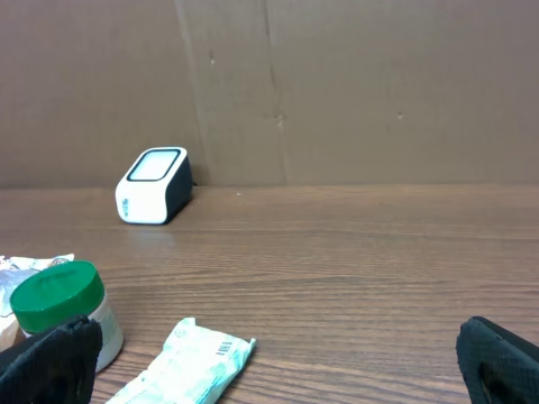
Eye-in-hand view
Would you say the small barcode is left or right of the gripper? left
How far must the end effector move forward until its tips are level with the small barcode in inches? 6
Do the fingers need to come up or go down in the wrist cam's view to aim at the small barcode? down
